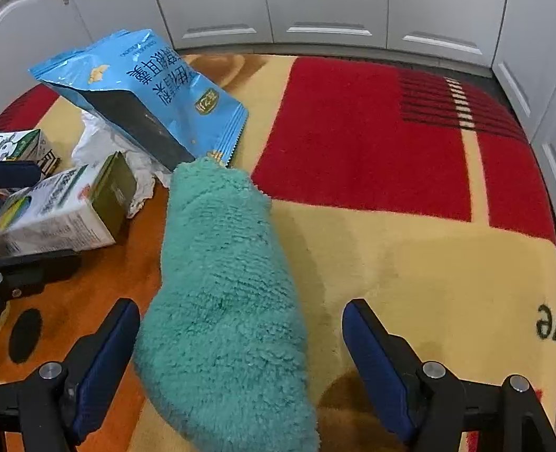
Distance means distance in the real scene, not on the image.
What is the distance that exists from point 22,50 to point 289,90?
0.788 metres

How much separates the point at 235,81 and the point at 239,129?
0.066m

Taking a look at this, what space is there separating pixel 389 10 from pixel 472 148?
3.662 feet

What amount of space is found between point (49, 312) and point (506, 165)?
0.291 m

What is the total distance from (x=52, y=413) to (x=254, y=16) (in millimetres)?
1358

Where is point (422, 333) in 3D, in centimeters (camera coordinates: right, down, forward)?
(6.4, 4.6, 12.6)

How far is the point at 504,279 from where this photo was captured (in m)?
0.132

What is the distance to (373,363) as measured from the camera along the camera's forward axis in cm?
8.8

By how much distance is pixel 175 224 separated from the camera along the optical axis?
0.122 m

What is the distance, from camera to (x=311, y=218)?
0.533ft

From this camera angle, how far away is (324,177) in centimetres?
17.7

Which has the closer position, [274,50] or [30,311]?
[30,311]

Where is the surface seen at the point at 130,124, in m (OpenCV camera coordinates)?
(-0.072, -0.051, 0.143)

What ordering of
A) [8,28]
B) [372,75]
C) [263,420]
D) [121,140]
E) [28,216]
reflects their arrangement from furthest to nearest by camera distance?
[8,28], [372,75], [121,140], [28,216], [263,420]

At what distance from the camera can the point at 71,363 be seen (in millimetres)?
68

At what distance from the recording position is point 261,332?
9.6 cm

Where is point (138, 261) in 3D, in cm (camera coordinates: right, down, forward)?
(-7.3, 1.9, 15.9)

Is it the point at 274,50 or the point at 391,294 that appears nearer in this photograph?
the point at 391,294

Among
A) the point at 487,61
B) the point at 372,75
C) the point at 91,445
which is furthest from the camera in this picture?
the point at 487,61

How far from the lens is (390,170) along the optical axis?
175mm

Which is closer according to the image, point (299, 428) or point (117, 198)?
point (299, 428)

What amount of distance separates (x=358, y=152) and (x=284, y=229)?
68 millimetres

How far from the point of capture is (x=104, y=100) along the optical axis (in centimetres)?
13.2
